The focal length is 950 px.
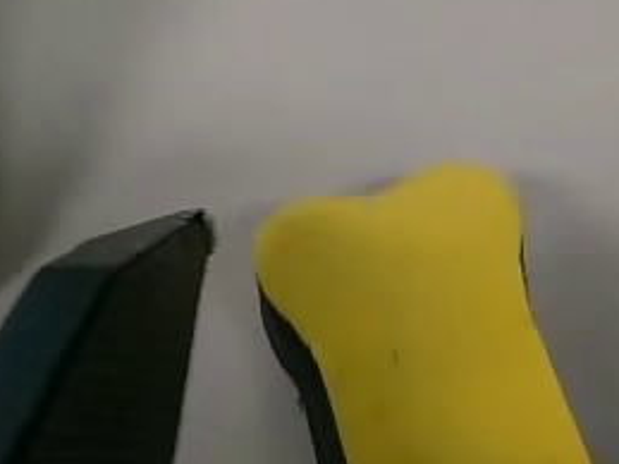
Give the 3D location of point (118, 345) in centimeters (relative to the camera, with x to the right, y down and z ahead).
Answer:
(-1.5, 0.9, 7.9)

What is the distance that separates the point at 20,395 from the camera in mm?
68

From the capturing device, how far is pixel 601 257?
5.10 inches

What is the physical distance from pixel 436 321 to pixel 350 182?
27 mm

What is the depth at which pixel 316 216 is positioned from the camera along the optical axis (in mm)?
121

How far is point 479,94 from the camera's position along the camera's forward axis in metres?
0.138

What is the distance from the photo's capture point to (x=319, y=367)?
114 millimetres

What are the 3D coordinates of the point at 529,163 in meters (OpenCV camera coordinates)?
(0.032, -0.010, 0.135)

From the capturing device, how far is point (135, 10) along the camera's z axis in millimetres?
137

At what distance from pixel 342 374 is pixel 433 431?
1.3 centimetres

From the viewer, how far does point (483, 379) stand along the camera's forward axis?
0.371 ft

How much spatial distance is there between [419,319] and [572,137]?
0.130 ft

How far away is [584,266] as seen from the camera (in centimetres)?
12.9

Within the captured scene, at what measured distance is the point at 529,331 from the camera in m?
0.115

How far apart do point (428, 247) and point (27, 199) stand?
0.054m

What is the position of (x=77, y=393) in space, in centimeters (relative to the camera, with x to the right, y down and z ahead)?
(-1.6, 1.1, 7.1)
